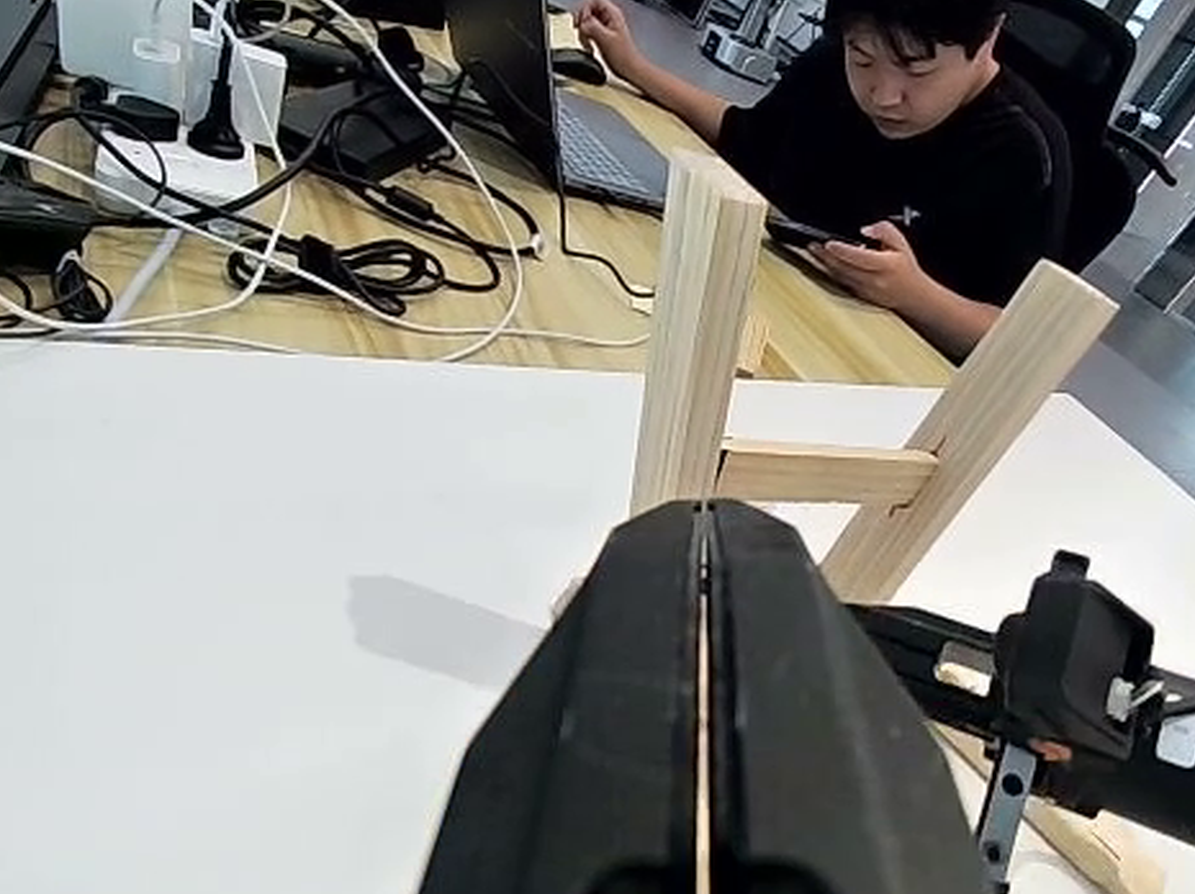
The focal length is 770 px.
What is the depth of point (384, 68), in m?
0.718
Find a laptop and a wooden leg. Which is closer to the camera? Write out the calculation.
Laptop: at (584, 140), depth ≈ 94.9 cm
Wooden leg: at (1057, 314), depth ≈ 31.7 cm
Compare the depths: 31.7 < 94.9
Answer: wooden leg
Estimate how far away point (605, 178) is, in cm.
87.3
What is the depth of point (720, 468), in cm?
27.1
